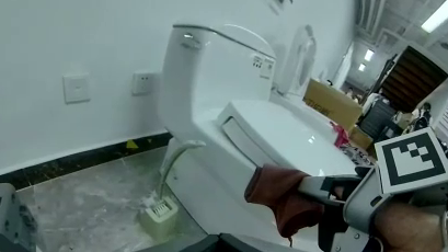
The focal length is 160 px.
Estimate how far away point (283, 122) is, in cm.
41.3
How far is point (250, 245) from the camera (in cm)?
8.8
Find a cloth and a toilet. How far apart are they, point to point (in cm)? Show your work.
Cloth: pixel (273, 184), depth ≈ 24.9 cm
Toilet: pixel (217, 78), depth ≈ 43.6 cm
Offset in the image plane ≈ 26.9 cm
Depth offset = 43.6 − 24.9 = 18.7 cm
Distance = √(offset in the image plane² + depth offset²) = √(26.9² + 18.7²) = 32.8 cm
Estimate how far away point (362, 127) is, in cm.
307.1
